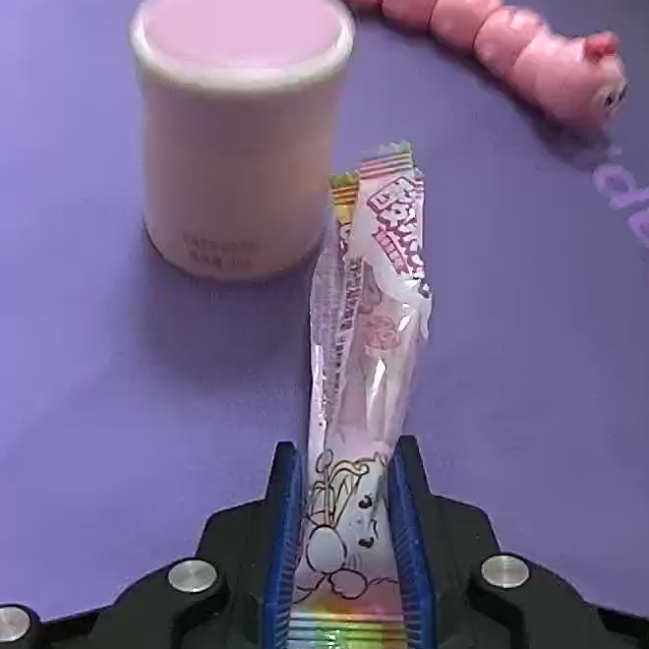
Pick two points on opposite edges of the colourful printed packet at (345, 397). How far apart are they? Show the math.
Actual size ≈ 2.0 cm
Endpoints: (310, 395), (406, 401)
Apparent size = √((406 − 310)² + (401 − 395)²) = 96 px
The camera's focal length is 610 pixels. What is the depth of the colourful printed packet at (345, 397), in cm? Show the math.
Depth = focal length × actual size / apparent size = 610 × 2.0 / 96 = 12.7 cm
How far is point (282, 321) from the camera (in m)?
0.159
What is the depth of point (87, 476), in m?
0.129
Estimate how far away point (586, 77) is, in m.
0.197
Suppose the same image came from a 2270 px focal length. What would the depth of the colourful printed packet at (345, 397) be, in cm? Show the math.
Depth = focal length × actual size / apparent size = 2270 × 2.0 / 96 = 47.3 cm
